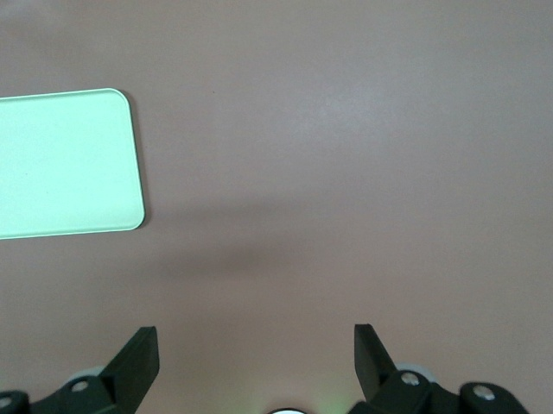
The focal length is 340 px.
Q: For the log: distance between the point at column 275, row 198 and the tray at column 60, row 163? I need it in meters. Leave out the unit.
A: 0.415
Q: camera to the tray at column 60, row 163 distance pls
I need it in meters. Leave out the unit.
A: 0.633
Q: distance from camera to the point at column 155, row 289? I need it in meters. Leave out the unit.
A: 0.676
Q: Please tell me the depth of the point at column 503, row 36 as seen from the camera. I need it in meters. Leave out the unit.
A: 0.568
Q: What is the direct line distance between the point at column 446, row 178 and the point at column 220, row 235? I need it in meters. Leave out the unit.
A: 0.436
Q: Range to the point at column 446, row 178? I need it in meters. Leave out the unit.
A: 0.613
